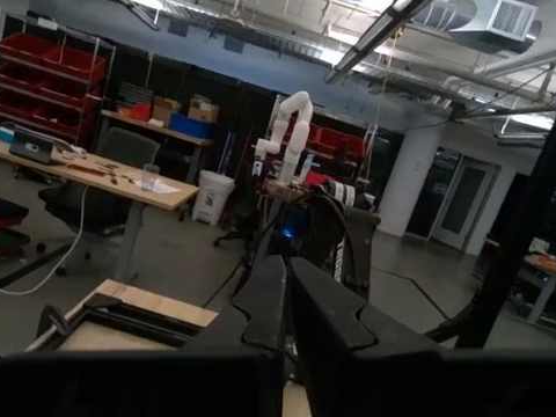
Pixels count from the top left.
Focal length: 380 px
Report the depth difference of the point at 317,92 with respect to the point at 49,250. Reply in plain English.
Answer: Relative to the camera, the point at 317,92 is deeper than the point at 49,250 by 2.59 m.
Does the point at 440,132 lie beyond 4.2 m of the camera? Write 1 for yes and 0 for no.
Answer: 1
In terms of distance from the camera, does the point at 121,154 exceed the point at 473,169? Write 1 for yes and 0 for no.
Answer: 0
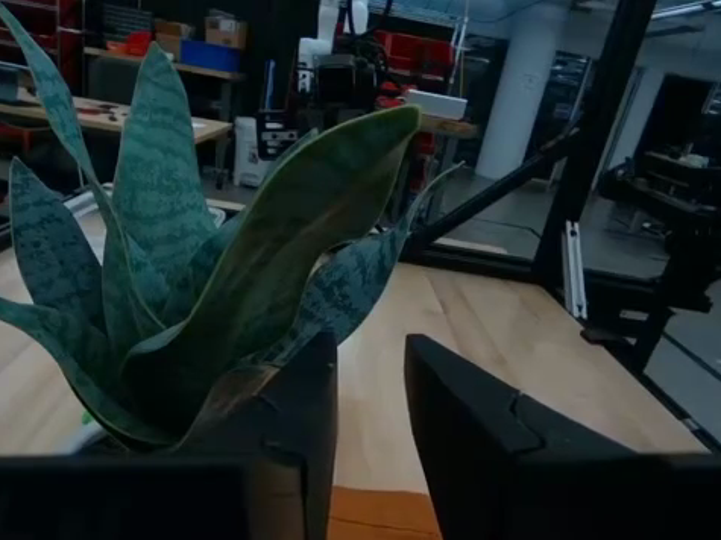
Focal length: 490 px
Report the depth difference of the point at 668,167 with respect to the point at 395,514. Reply in plain English.
Answer: Relative to the camera, the point at 668,167 is deeper than the point at 395,514 by 0.63 m.
Does the point at 357,454 lie beyond 0.2 m of the camera? Write 1 for yes and 0 for no.
Answer: 1
In terms of distance from the camera, does the point at 393,134 exceed the point at 277,308? Write 1 for yes and 0 for no.
Answer: 0
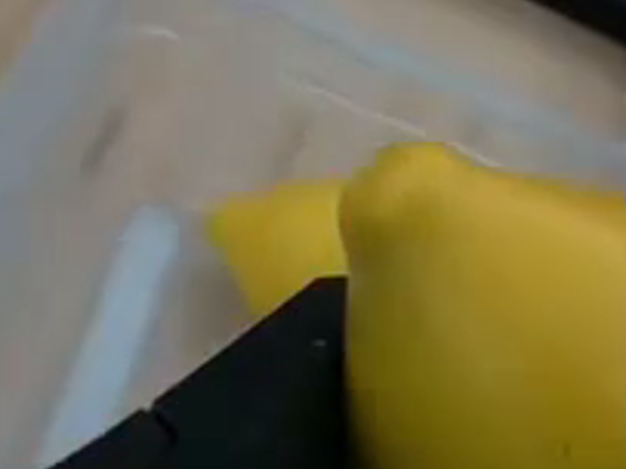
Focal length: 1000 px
Report the depth difference of the point at 427,4 with respect to the point at 143,282. Reply in plain English.
Answer: Relative to the camera, the point at 427,4 is deeper than the point at 143,282 by 0.08 m.
Does the point at 328,408 lie beyond 0.2 m of the camera? Write 1 for yes and 0 for no.
Answer: 0
In terms of distance from the camera, does the point at 171,57 exceed the point at 451,322? Write 1 for yes and 0 for no.
Answer: 1
